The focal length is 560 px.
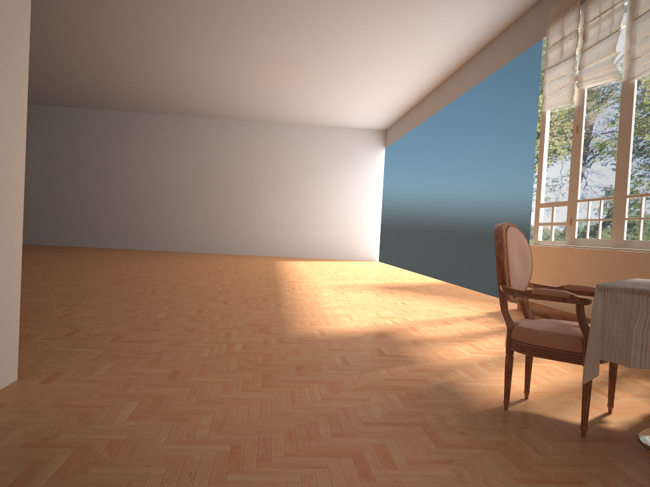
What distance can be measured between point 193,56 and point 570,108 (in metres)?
7.11

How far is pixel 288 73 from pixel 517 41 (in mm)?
4939

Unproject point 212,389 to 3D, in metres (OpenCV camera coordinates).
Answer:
(-0.57, 0.71, 2.85)

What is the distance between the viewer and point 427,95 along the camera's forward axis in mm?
12589

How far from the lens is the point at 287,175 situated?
55.2 ft

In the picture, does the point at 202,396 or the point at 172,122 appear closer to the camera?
the point at 202,396

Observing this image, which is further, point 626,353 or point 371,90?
point 371,90

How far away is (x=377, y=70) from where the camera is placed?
10.9 meters

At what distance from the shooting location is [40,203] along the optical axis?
637 inches

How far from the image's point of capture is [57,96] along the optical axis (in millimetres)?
14838

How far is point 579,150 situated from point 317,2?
4.10 meters

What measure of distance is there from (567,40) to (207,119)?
12.0 m

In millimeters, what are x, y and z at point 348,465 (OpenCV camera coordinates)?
(85, 769, 2013)

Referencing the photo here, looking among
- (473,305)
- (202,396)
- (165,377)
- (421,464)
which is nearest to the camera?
(421,464)

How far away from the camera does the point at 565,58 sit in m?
6.33

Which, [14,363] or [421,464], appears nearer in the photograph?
[421,464]

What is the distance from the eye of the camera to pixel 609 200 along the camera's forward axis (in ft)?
17.9

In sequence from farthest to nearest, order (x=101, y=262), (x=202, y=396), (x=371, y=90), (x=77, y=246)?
(x=77, y=246)
(x=371, y=90)
(x=101, y=262)
(x=202, y=396)

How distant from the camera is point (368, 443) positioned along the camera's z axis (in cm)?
223

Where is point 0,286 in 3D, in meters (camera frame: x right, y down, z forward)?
(-1.50, 0.17, 2.61)

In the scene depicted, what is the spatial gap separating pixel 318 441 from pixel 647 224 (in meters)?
4.01

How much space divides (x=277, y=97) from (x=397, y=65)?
4008 millimetres

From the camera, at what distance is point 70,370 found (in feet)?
10.1
